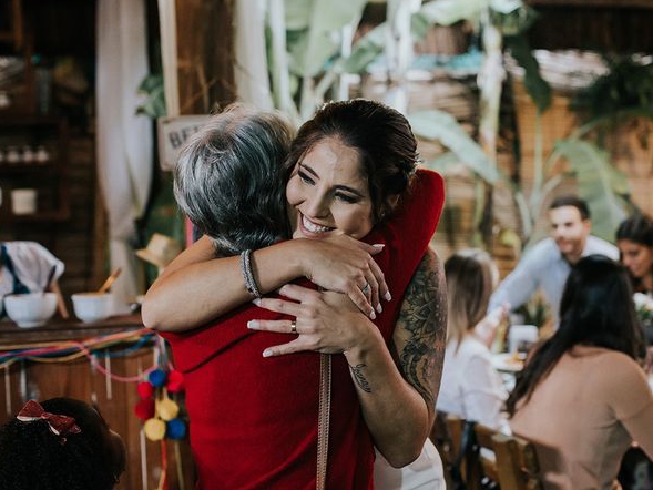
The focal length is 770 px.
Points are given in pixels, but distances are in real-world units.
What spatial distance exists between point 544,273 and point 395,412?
11.3 ft

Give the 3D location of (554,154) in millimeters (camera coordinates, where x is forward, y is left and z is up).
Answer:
(5904, -1754, 694)

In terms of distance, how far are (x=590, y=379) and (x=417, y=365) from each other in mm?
1208

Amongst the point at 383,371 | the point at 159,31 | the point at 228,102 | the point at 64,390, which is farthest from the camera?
the point at 159,31

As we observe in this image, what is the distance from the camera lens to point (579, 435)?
2.57 meters

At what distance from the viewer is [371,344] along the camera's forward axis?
1394mm

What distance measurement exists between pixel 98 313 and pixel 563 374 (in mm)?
1661

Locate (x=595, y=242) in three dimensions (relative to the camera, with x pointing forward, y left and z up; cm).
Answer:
(483, -169, 2)

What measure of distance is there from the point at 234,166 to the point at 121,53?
4216 mm

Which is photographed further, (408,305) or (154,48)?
(154,48)

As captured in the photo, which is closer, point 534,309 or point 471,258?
point 471,258

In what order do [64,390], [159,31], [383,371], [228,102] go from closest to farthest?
1. [383,371]
2. [64,390]
3. [228,102]
4. [159,31]

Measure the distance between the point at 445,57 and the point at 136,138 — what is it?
8.63 ft

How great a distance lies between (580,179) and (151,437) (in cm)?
419

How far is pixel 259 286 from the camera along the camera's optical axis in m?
1.38

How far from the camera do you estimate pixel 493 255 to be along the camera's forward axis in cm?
631

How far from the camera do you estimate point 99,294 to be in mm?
2863

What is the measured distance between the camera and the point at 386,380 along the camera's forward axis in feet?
4.66

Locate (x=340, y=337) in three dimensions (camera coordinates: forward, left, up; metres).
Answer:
(1.37, -0.03, -0.16)

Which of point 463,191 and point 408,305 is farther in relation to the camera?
point 463,191

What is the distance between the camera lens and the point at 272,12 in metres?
4.72

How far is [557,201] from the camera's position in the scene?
4589 mm

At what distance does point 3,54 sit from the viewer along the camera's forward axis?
6.00 m
